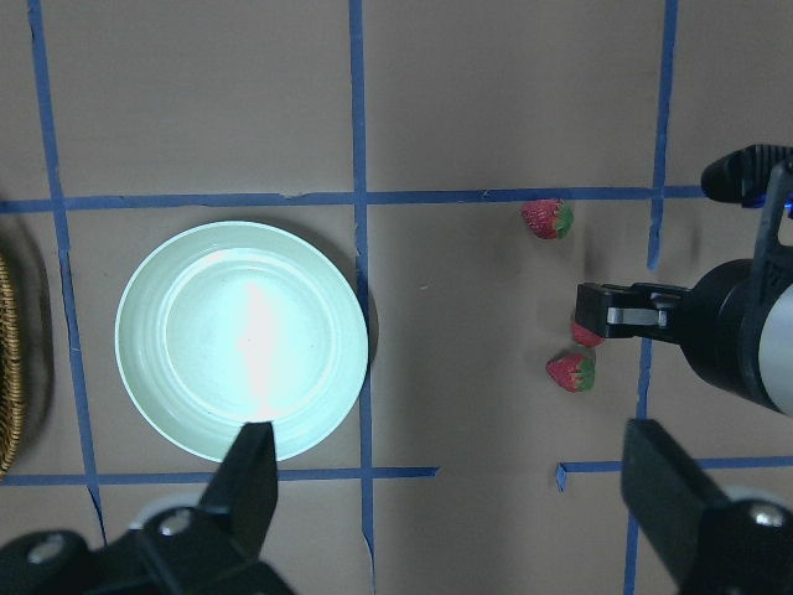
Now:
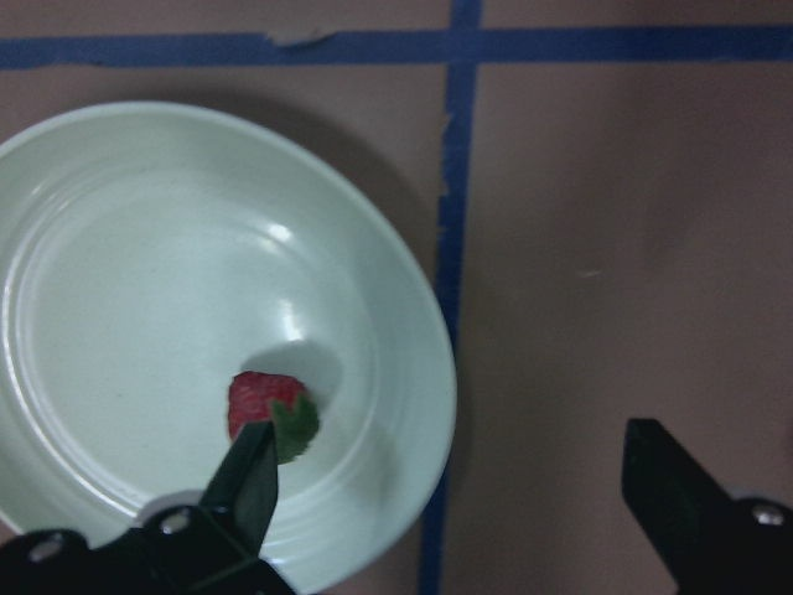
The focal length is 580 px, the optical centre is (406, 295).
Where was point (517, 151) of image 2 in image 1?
[386, 237]
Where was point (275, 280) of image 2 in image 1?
[283, 295]
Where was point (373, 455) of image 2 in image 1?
[328, 379]
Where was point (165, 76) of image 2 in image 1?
[238, 209]
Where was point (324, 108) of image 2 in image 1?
[305, 221]
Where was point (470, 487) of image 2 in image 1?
[376, 397]
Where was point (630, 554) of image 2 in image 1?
[457, 430]
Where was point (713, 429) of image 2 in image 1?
[484, 359]
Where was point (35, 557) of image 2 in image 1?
on the gripper
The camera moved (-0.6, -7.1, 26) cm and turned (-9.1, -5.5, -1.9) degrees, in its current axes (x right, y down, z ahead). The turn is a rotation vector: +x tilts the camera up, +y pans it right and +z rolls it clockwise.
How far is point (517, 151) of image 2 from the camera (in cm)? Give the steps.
In image 1: (386, 237)
Lens distortion: small
Without the rotation = (386, 237) rotated by (9.1, 5.5, 1.9) degrees = (446, 142)
Disparity in x = 446 - 517 = -71 px
Pixels from centre = 446 - 406 = 40 px
Depth = (focal length · move right - pixels from centre · move ahead) / disparity = (580 · (-0.6) - 40 · 26) / (-71) = (-348 - 1040) / (-71) = -1388 / (-71) = 19.5 cm
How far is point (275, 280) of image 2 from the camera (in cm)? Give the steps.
In image 1: (283, 295)
Lens distortion: small
Without the rotation = (283, 295) rotated by (9.1, 5.5, 1.9) degrees = (341, 200)
Disparity in y = 200 - 280 = -80 px
Pixels from centre = 200 - 295 = -95 px
Depth = (focal length · move down - pixels from centre · move ahead) / disparity = (580 · (-7.1) - (-95) · 26) / (-80) = (-4118 - (-2470)) / (-80) = -1648 / (-80) = 20.6 cm
